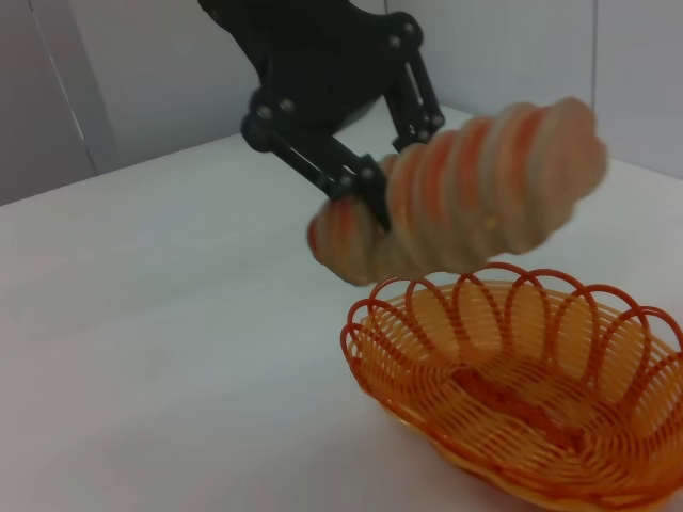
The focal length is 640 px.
Operator: For this image, determine the depth of point x=594, y=305. [millimeters] A rough figure will do. Spell it out.
Robot: Three hundred thirty-six millimetres
Operator: Depth reading at point x=597, y=393? [millimeters] A rough figure will do. Spell it out.
Robot: Three hundred twenty-four millimetres
Operator: Give me the depth of point x=126, y=115. [millimeters] A rough figure will do. Spell it out.
Robot: Eight hundred thirty-eight millimetres
Operator: In terms of distance to the camera, which is greater: point x=240, y=180 or point x=642, y=211?
Robot: Point x=240, y=180
Operator: Tell me how far into the scene point x=342, y=28 sits, measured from the camera. [millimeters] A rough figure will do. Spell it out.
Robot: Two hundred fifty-three millimetres
Operator: How much distance separates the camera from point x=268, y=306? [millimeters] A rough figure will do. Spell it out.
Robot: Four hundred seventy-eight millimetres
